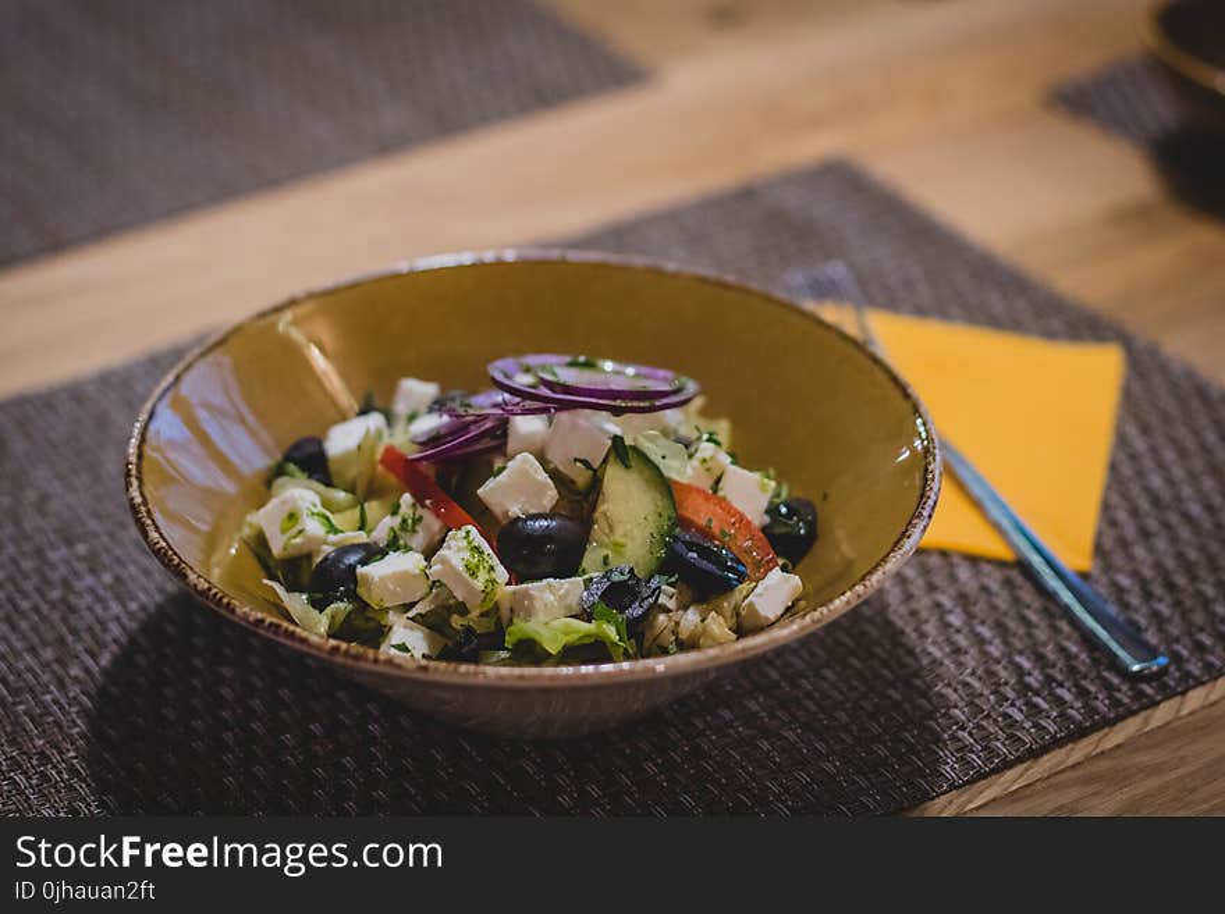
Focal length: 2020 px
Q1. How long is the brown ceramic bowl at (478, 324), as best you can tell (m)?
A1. 0.242 metres.

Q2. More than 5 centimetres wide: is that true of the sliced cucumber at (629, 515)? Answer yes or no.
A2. No.

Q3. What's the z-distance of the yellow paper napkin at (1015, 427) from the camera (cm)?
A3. 69.5 centimetres.

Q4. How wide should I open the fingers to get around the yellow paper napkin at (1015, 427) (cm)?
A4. 10.2 centimetres.

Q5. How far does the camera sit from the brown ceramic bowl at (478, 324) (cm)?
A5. 64.6 centimetres.

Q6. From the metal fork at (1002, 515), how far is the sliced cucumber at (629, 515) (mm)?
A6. 150 millimetres.

